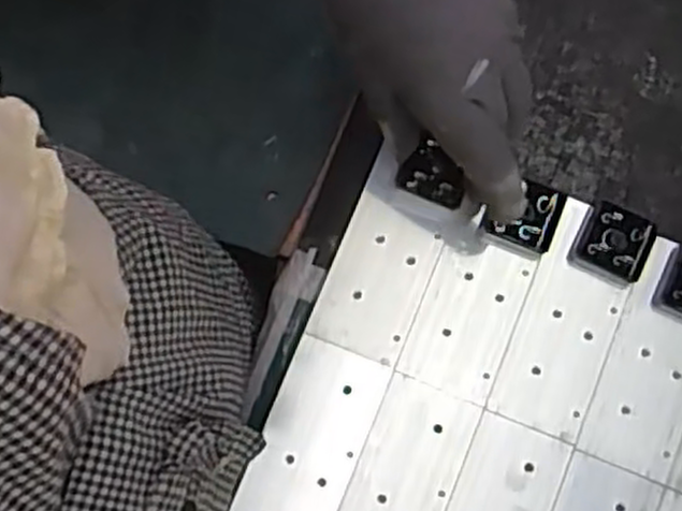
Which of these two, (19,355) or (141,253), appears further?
(141,253)

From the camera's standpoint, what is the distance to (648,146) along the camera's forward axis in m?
0.468

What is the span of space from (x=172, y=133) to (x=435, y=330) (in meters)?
0.182

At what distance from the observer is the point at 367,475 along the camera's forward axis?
1.380ft

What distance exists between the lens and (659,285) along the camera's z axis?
43.3 centimetres

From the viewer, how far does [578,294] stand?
43.4 centimetres

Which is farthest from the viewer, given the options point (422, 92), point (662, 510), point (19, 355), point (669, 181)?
point (669, 181)

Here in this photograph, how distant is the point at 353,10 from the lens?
1.124 feet

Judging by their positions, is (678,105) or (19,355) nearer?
(19,355)

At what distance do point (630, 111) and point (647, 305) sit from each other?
115 millimetres

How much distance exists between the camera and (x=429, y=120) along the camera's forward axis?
1.167 feet

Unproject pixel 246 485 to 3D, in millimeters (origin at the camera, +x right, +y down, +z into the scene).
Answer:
(-46, 113, 418)

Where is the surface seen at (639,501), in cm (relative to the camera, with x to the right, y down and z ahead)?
(15.1, 12.5, 41.8)

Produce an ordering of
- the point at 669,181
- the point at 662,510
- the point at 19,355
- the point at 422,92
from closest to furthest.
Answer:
the point at 19,355 → the point at 422,92 → the point at 662,510 → the point at 669,181

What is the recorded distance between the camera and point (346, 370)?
428 millimetres

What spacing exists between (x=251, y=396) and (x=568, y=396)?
0.165 metres

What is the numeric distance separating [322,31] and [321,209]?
101 mm

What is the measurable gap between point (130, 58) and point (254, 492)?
0.803 ft

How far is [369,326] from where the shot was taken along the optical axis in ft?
1.412

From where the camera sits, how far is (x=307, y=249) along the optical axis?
470mm

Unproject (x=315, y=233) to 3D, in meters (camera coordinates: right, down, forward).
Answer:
(-0.014, -0.012, 0.472)

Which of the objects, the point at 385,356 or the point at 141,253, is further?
the point at 385,356

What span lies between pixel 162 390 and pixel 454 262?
0.167m
